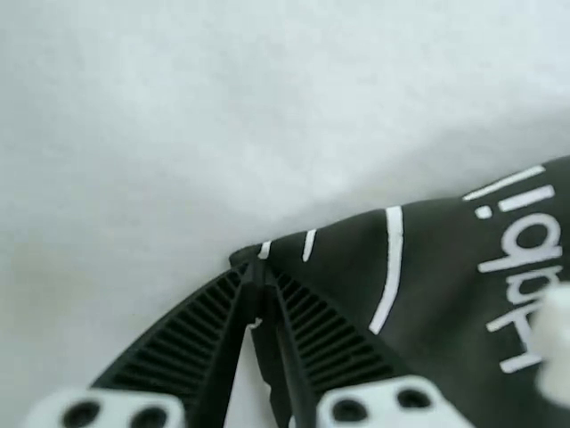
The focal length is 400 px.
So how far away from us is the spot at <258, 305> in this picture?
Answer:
11.8 centimeters
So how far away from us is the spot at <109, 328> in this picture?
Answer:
12.4 centimeters
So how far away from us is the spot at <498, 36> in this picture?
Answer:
10.4 centimeters
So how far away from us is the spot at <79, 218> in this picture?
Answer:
11.6 centimeters
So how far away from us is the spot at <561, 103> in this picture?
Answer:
10.8 centimeters
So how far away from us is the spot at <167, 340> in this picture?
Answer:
9.4 centimeters
